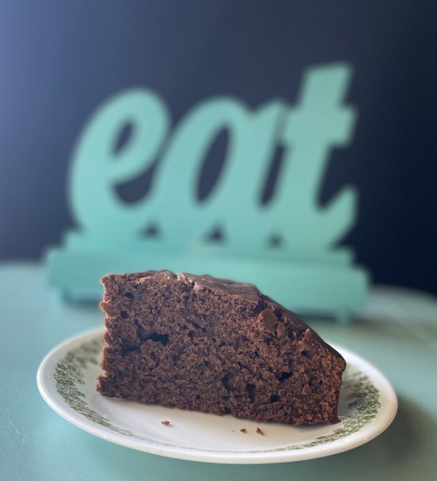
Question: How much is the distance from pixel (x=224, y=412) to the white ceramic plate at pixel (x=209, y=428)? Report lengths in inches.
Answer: 0.8 inches

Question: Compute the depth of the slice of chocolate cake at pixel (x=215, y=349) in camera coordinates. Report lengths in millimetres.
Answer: 358 millimetres

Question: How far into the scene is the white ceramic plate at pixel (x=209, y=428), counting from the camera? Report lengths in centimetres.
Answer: 33.7 centimetres

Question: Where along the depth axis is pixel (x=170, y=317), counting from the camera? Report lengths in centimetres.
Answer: 36.0 centimetres

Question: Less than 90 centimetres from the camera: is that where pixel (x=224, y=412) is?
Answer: yes

